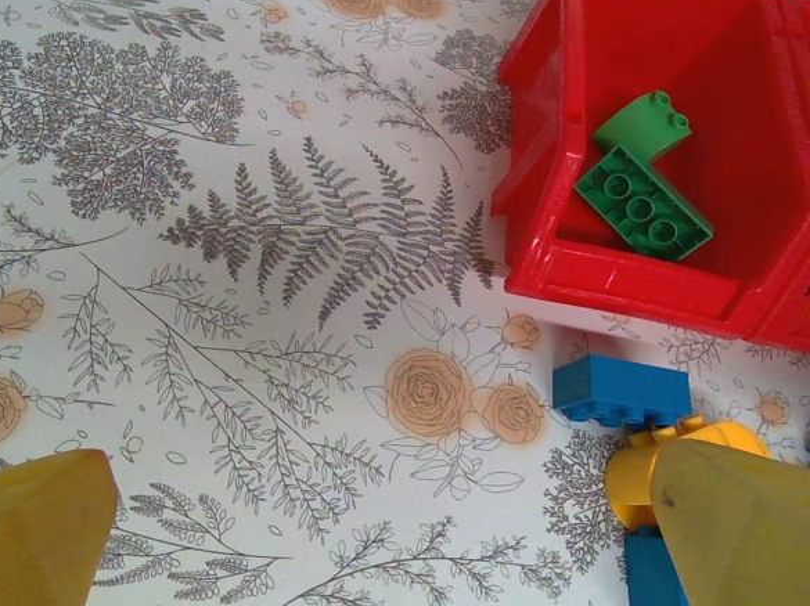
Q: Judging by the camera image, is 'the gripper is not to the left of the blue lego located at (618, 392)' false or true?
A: false
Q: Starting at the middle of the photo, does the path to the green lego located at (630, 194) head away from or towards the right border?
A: towards
